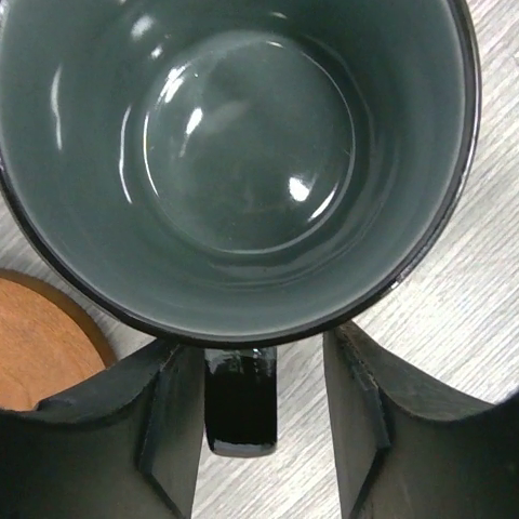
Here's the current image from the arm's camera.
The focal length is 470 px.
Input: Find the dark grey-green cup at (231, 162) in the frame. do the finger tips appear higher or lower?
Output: lower
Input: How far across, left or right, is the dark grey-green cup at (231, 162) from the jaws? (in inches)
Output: 0.5 in left
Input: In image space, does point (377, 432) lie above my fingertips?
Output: no
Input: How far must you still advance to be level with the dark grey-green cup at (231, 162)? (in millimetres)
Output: 47 mm
